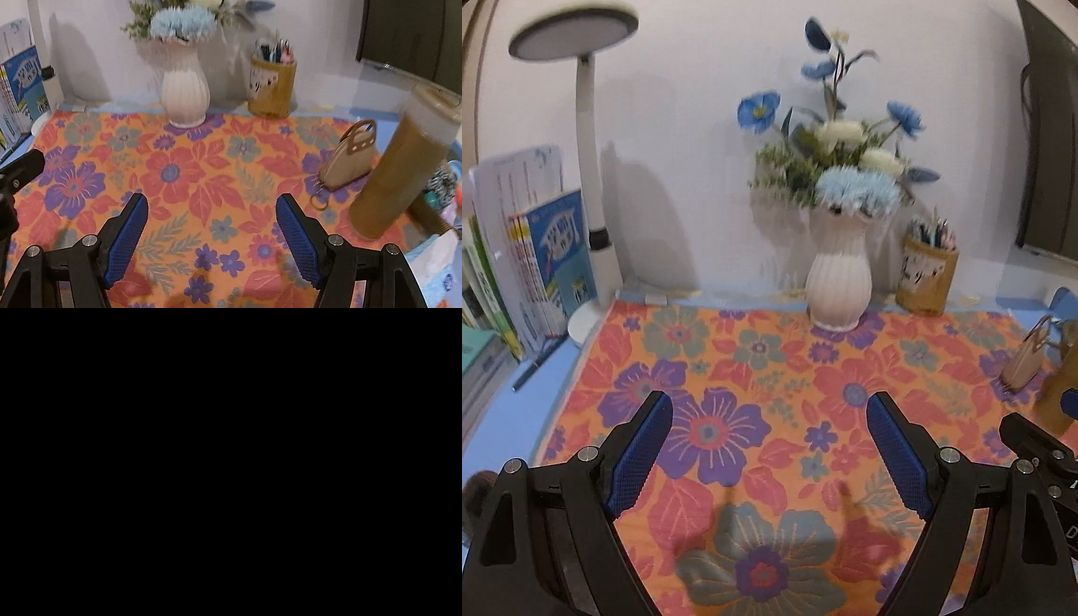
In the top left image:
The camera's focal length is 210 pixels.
Query: need width of the pen holder located at 273,89
A rough figure will do.
Result: Best guess: 3 in.
Query: how far away is the small tan purse located at 352,162 from the camera in this shot
A rough figure will do.
Result: Around 10 in.
